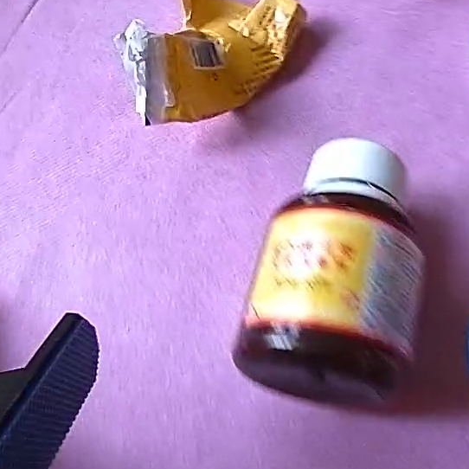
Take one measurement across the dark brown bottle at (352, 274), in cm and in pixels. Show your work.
Physical size ≈ 4.1 cm
Edge pixels: (260, 250), (423, 293)
Apparent size = √((423 - 260)² + (293 - 250)²) = 169 px
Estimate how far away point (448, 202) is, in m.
0.166
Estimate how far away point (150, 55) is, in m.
0.160
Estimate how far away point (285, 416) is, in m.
0.143
